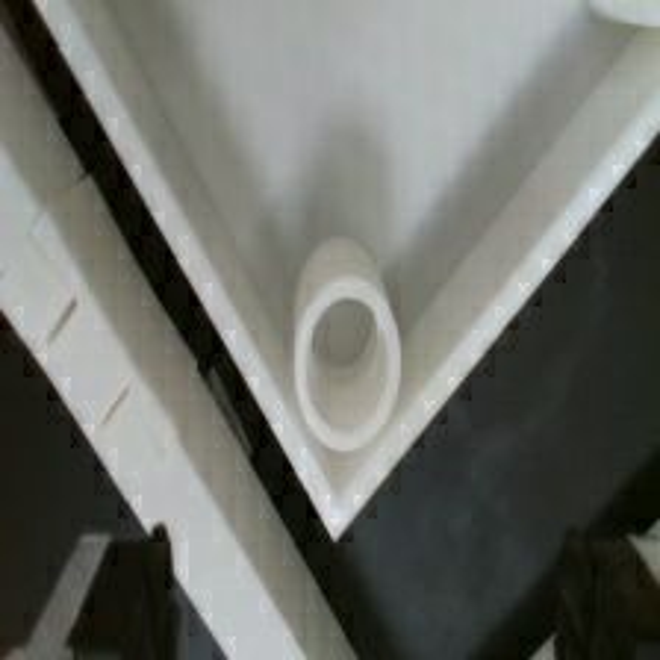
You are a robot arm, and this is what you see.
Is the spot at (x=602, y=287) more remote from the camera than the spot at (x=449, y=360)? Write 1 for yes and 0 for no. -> 1
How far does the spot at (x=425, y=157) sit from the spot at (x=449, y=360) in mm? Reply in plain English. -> Just about 39 mm.
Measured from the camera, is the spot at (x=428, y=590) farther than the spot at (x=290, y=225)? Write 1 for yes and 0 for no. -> 1
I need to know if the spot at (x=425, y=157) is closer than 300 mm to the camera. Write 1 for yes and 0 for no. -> 1
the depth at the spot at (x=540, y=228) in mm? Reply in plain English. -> Its depth is about 136 mm.
